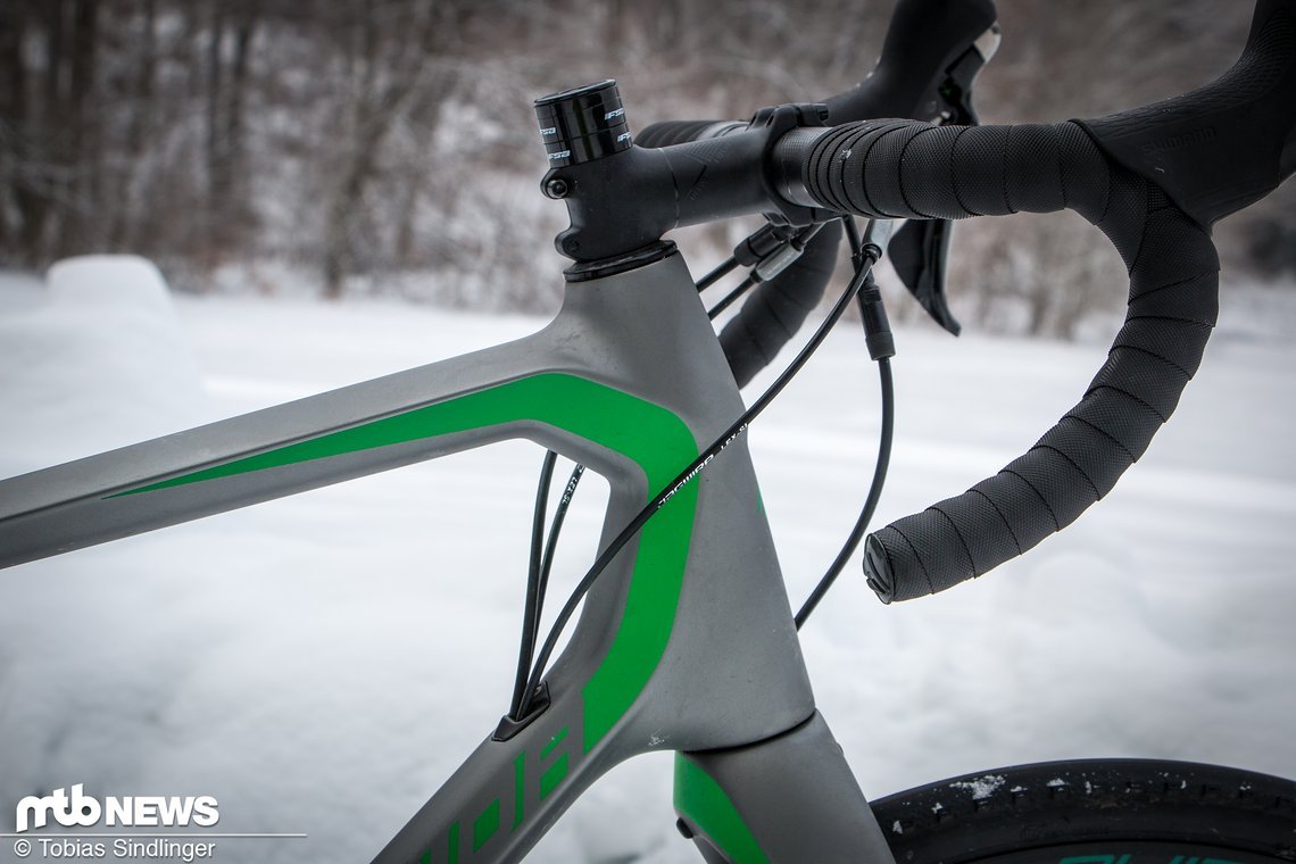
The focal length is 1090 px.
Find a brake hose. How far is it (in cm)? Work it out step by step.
Position in the image: (692, 471)
Opposite edges: (514, 715), (879, 249)
Apparent size = sqrt((879 - 514)^2 + (715 - 249)^2) = 592 px
Actual size ≈ 21.6 cm
Distance = focal length * actual size / apparent size = 1090 * 21.6 / 592 = 39.8 cm
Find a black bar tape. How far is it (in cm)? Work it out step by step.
Position in the image: (1111, 392)
Opposite edges: (1014, 129), (1048, 532)
Apparent size = sqrt((1048 - 1014)^2 + (532 - 129)^2) = 404 px
Actual size ≈ 12.6 cm
Distance = focal length * actual size / apparent size = 1090 * 12.6 / 404 = 34.0 cm
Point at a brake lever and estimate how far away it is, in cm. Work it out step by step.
Position in the image: (935, 234)
Opposite edges: (919, 305), (987, 30)
Apparent size = sqrt((987 - 919)^2 + (305 - 30)^2) = 283 px
Actual size ≈ 12.9 cm
Distance = focal length * actual size / apparent size = 1090 * 12.9 / 283 = 49.7 cm
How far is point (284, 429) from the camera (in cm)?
37.5
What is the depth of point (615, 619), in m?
0.404
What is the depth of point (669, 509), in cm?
39.8
